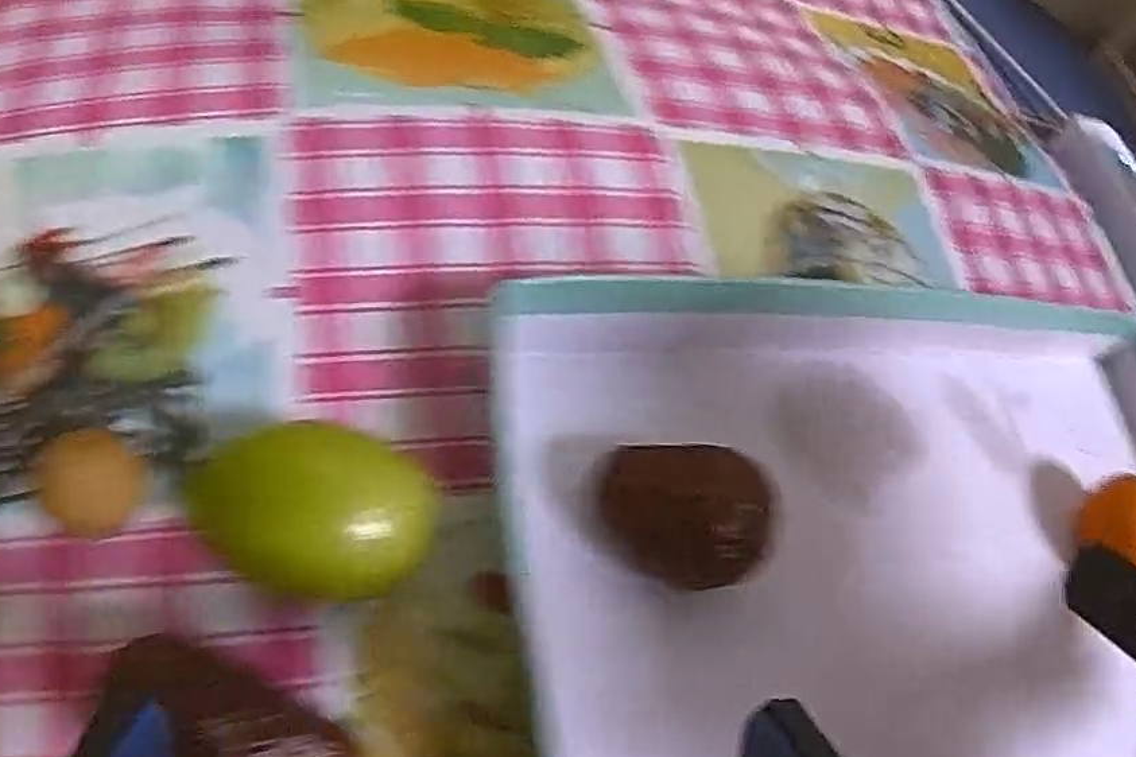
Query: Would the robot find the green fruit @ (310,507) too wide for its fingers, which open to 3 in? Format: JSON
Result: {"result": false}
Query: Compared with the green fruit @ (310,507), which side is the tray @ (931,434) on in the image, left or right? Format: JSON
Result: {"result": "right"}
